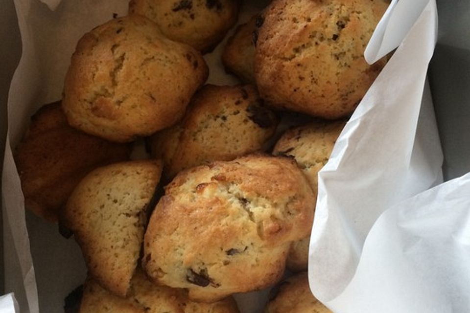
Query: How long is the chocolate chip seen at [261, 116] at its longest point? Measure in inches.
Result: 0.5 in
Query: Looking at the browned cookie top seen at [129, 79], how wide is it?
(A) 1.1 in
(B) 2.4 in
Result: B
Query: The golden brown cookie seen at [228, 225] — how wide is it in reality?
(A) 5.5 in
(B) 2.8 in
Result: B
